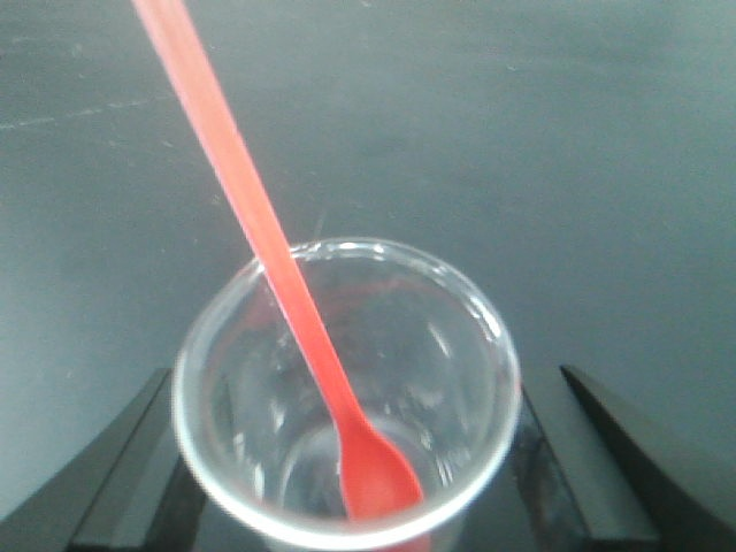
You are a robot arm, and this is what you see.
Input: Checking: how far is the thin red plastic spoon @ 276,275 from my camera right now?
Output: 96 millimeters.
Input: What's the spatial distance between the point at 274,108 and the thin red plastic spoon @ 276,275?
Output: 189 millimeters.
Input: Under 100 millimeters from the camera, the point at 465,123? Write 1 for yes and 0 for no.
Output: 0
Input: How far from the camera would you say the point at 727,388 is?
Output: 165 millimeters.
